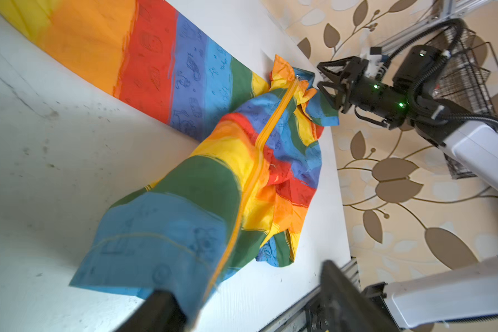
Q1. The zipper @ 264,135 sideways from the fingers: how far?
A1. It's 15 millimetres right.

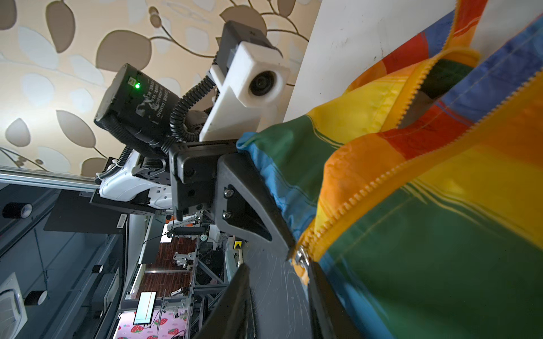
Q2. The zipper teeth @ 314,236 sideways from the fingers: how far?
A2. It's 21 millimetres right.

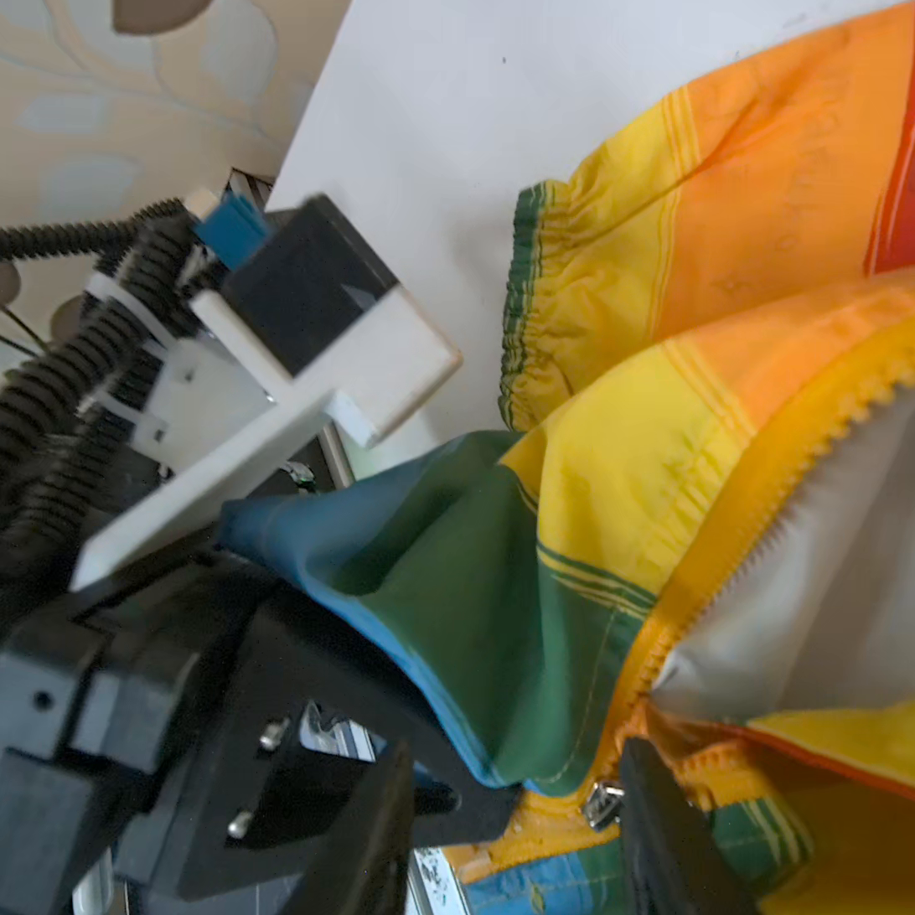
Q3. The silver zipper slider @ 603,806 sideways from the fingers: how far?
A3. It's 13 millimetres right.

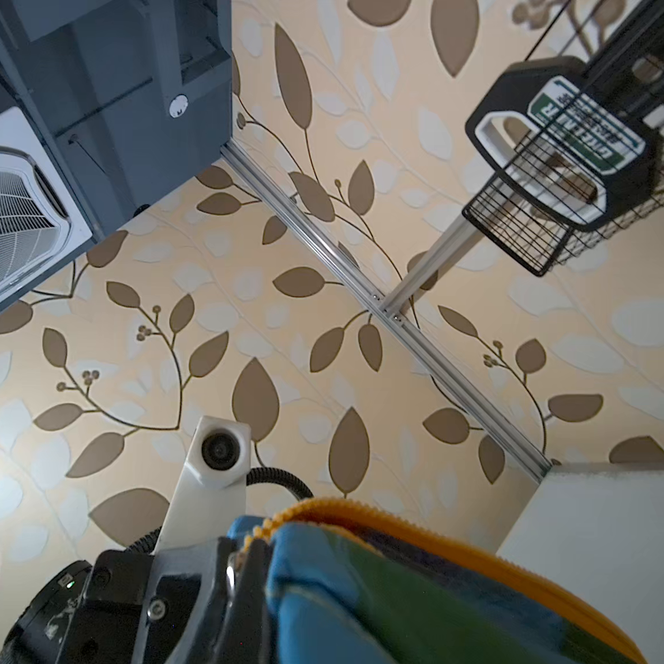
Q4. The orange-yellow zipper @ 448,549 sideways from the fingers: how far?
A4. It's 43 millimetres right.

